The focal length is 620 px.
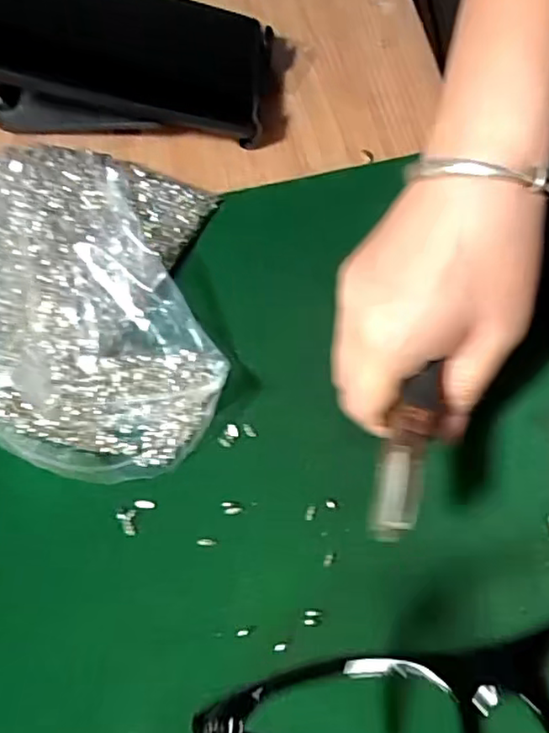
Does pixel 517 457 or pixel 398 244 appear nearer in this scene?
pixel 398 244

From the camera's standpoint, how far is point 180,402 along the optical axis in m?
0.298

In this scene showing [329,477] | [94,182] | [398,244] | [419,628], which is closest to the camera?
[398,244]

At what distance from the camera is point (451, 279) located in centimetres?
20.5

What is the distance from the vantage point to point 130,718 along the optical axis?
10.36 inches

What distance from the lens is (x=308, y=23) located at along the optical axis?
377 millimetres

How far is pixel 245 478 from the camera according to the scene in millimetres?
288

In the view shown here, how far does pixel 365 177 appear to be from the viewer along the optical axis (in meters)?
0.339

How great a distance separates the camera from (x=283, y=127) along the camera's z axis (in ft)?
1.160

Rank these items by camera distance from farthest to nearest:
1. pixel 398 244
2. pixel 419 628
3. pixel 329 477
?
pixel 329 477
pixel 419 628
pixel 398 244

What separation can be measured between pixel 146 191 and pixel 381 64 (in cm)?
15.9

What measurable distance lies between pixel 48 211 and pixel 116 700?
22.4cm

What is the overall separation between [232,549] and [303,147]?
0.717 feet

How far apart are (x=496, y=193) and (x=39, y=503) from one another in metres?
0.235

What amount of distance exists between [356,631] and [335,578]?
0.076 ft

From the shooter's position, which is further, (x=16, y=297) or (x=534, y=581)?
(x=16, y=297)

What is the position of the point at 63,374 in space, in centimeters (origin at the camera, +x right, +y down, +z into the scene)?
(-9.9, 0.4, 30.3)

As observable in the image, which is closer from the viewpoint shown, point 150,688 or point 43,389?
point 150,688

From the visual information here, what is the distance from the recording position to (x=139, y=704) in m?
0.264

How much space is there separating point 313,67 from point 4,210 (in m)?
0.190

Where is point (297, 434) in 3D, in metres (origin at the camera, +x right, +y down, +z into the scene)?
(0.012, 0.032, 0.293)

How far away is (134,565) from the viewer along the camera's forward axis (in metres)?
0.282

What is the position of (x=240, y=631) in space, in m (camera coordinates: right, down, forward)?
(-0.013, 0.113, 0.266)
